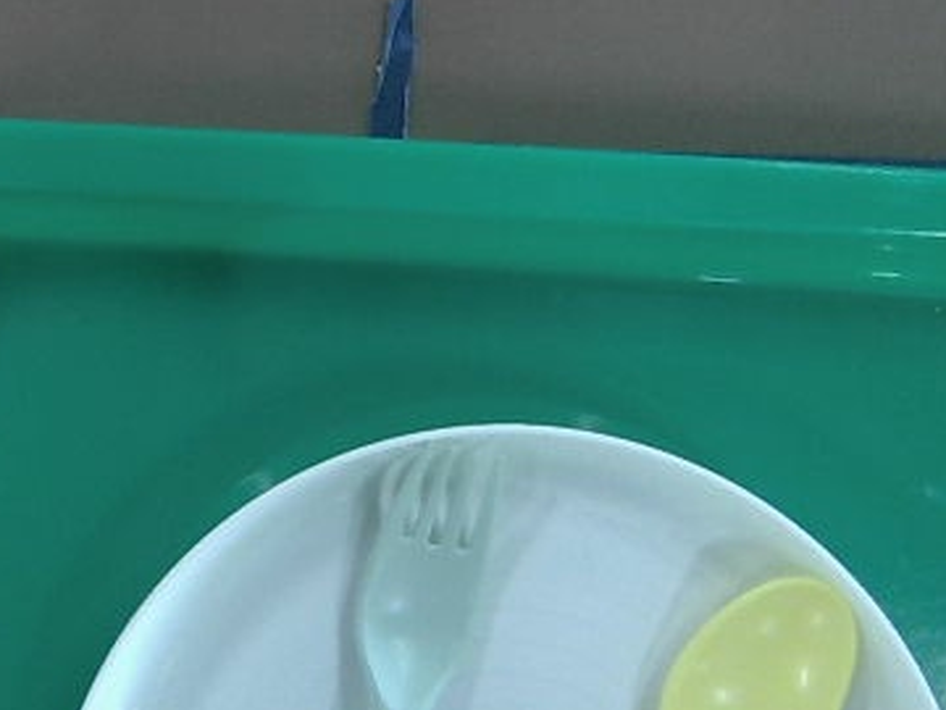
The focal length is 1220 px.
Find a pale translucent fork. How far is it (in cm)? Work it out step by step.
Location: (424, 571)
Edge pixels: (356, 628), (467, 650)
Size in pixels = sqrt((467 - 356)**2 + (650 - 628)**2) = 113 px
True size ~ 2.5 cm
Distance = focal length * true size / size in pixels = 1220 * 2.5 / 113 = 27.0 cm
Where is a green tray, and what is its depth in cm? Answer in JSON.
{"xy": [45, 345], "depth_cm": 27.4}
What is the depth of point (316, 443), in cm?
27.2
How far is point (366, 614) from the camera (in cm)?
26.1
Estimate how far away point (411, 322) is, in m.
0.272
